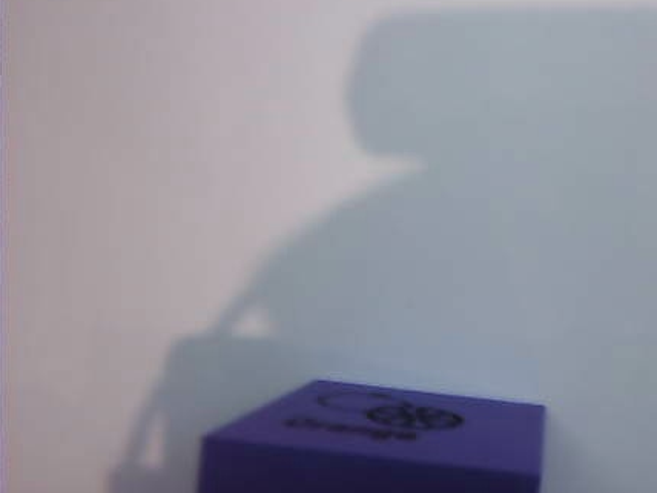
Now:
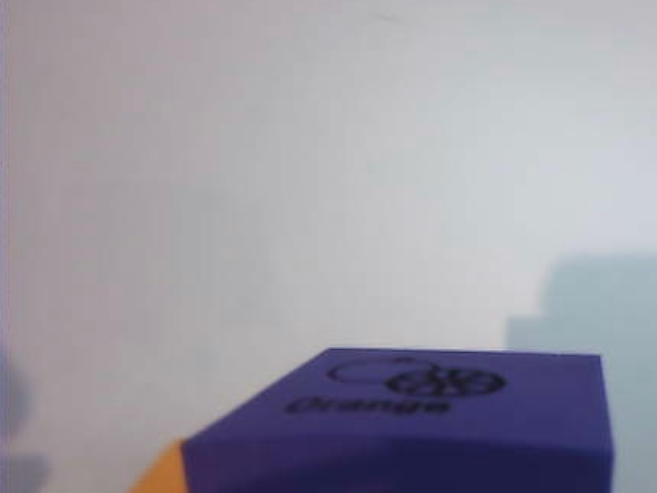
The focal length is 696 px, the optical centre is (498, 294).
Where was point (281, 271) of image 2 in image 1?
out of view
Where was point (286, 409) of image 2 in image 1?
on the gripper
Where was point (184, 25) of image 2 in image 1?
out of view
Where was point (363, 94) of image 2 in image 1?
out of view
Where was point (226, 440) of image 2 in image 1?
on the gripper
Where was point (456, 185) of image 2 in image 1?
out of view
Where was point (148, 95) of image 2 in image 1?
out of view
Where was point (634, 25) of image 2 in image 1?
out of view
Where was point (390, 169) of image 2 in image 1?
out of view
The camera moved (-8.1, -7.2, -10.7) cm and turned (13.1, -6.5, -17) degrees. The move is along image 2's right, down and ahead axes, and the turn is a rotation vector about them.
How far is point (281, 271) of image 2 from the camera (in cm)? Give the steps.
Match in image 1: out of view, so can't triangulate
Depth by eye ≈ 31.1 cm
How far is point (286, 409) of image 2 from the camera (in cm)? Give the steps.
Match in image 1: it moves with the camera, so can't triangulate
Depth by eye ≈ 8.3 cm
